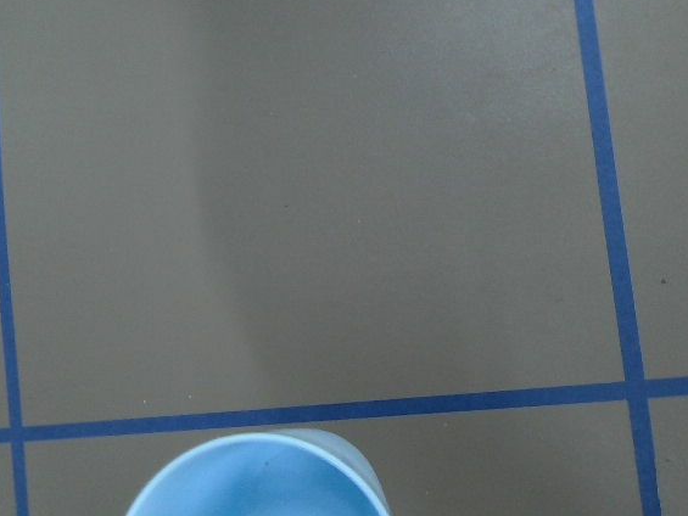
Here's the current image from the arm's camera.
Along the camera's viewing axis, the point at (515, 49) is 32.5 centimeters out.
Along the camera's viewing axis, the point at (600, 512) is 30.3 centimeters out.
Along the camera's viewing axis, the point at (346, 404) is 33.5 centimeters out.
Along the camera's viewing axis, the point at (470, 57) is 33.0 centimeters out.
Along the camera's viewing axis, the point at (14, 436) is 38.3 centimeters out.
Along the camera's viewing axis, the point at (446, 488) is 32.1 centimeters out.
